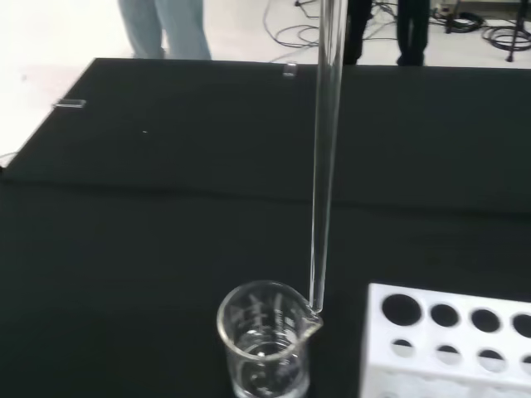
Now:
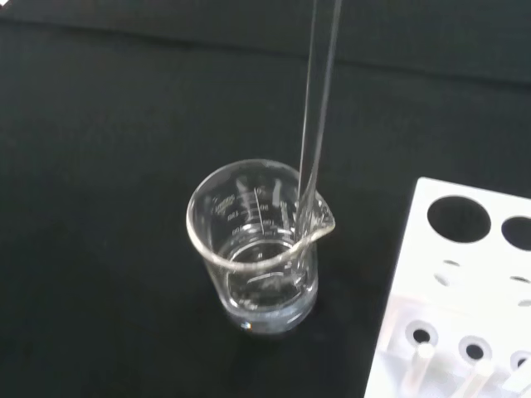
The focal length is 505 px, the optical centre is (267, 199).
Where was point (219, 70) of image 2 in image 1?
[204, 211]
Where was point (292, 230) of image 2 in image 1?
[286, 331]
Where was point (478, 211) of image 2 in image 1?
[413, 303]
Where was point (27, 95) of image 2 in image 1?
[46, 243]
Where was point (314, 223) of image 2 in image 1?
[306, 322]
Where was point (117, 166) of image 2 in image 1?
[133, 295]
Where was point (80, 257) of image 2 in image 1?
[114, 373]
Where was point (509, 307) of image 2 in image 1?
[442, 365]
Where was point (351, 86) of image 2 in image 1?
[308, 217]
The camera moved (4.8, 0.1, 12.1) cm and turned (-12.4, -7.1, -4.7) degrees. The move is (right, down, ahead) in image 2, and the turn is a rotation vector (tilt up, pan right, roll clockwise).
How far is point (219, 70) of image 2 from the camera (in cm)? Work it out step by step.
In image 1: (204, 211)
Lens distortion: small
Corrected for the turn = (204, 211) rotated by (12.4, 7.1, 4.7) degrees = (270, 98)
Shift in x = 270 - 219 = 51 px
Pixels from centre = 270 - 267 = 3 px
Depth = (focal length * move right - pixels from centre * move ahead) / shift = (505 * 4.8 - 3 * 12.1) / 51 = (2424 - 36.3) / 51 = 2387.7 / 51 = 46.8 cm
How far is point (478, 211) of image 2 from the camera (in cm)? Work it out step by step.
In image 1: (413, 303)
Lens distortion: small
Corrected for the turn = (413, 303) rotated by (12.4, 7.1, 4.7) degrees = (475, 209)
Shift in x = 475 - 478 = -3 px, too small to triangulate
Estimated depth ~ 26.2 cm
